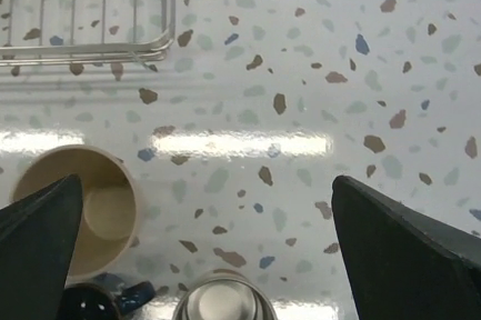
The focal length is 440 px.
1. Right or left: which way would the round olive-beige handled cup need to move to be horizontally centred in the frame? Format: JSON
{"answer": "right"}
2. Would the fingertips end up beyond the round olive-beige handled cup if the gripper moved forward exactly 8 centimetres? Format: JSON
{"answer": false}
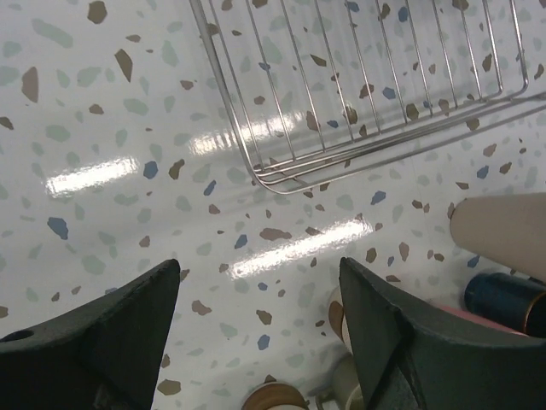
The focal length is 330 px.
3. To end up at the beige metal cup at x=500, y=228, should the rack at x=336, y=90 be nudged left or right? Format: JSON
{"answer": "right"}
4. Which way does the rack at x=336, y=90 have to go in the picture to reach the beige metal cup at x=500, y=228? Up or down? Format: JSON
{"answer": "down"}
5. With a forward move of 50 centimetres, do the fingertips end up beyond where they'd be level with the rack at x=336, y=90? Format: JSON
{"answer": true}
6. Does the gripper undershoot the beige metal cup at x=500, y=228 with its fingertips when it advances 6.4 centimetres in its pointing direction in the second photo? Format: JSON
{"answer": true}
